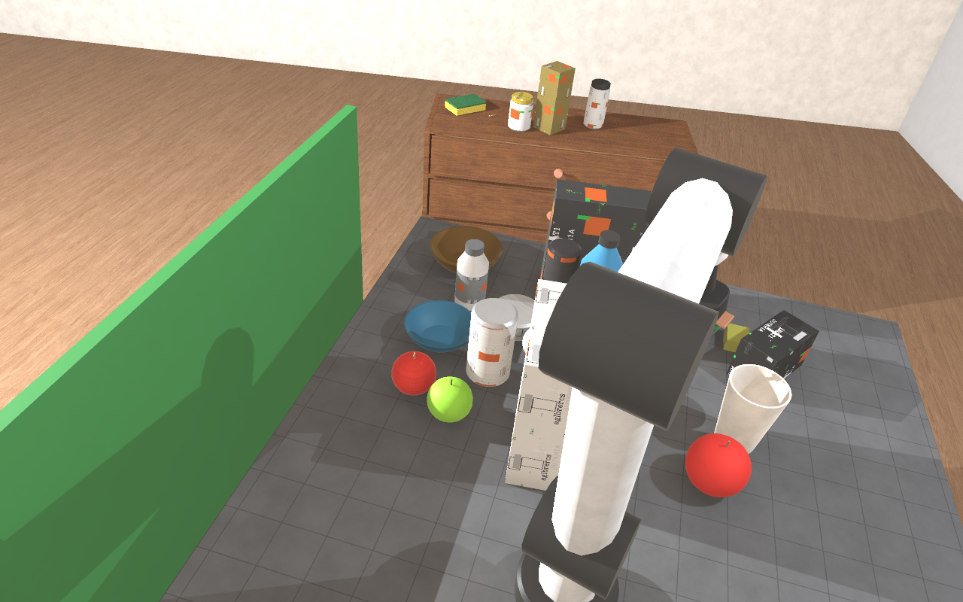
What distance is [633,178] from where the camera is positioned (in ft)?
6.828

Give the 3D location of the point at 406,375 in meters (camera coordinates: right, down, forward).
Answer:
(-0.104, 0.104, 0.948)

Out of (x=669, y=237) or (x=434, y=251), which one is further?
(x=434, y=251)

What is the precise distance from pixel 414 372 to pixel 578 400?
48.2 centimetres

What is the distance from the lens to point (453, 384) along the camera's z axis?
0.928 m

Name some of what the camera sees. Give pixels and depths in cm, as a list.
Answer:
- box (776, 345): 102.3 cm
- block (733, 336): 111.5 cm

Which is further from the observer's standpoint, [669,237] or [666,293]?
[669,237]

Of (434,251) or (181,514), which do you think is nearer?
(181,514)

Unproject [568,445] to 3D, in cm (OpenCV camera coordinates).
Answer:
(7.0, 11.6, 55.0)

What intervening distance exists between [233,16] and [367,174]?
5.571ft

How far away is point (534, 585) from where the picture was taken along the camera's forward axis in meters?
0.738

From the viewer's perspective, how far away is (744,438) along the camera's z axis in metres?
0.921

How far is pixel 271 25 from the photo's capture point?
419.9 centimetres

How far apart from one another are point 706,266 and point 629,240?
56.4 centimetres

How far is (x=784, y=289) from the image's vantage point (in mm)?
2874

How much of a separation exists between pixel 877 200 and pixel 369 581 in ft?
11.974

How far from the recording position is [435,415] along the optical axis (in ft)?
3.043

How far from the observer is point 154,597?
0.979 m
